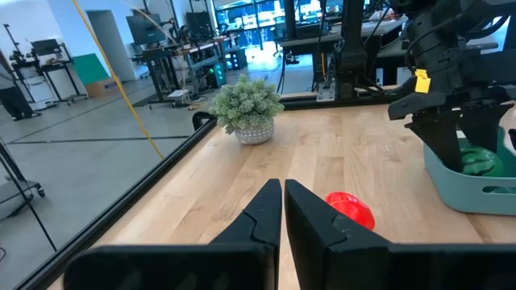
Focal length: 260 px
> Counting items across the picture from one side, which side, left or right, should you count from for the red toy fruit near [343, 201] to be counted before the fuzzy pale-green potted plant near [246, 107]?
Right
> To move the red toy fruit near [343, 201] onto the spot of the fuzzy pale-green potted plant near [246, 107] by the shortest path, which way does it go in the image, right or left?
Left
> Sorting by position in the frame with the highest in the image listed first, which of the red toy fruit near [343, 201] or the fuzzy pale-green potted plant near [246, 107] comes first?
The fuzzy pale-green potted plant
